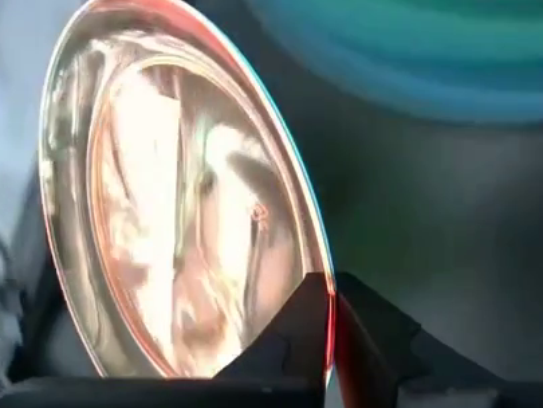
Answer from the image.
The 3D distance between pixel x=475, y=38 and pixel x=483, y=333 comes to 108 mm.
The 3D distance between pixel x=437, y=148 and pixel x=386, y=324 comes to 114 mm.
The 3D distance between pixel x=235, y=24 and pixel x=425, y=160 comes to 115 mm.
